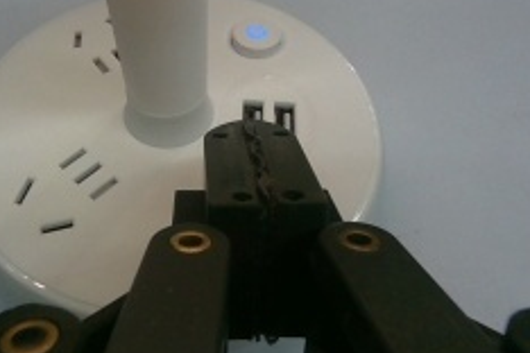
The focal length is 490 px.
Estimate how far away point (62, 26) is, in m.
0.161
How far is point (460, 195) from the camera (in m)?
0.155
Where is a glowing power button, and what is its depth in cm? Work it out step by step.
Location: (257, 37)
Edges: (232, 39), (281, 39)
Apparent span = 281 - 232 = 49 px
True span ≈ 1.5 cm
Distance from the camera = focal length * true span / apparent span = 490 * 1.5 / 49 = 15.0 cm
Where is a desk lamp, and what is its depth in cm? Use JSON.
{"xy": [173, 59], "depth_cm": 10.9}
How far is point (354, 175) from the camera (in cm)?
12.5
